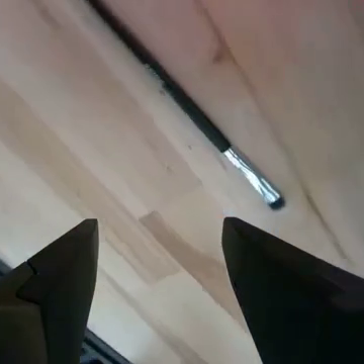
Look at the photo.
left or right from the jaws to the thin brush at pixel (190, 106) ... right
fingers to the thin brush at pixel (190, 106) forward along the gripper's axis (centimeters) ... 6
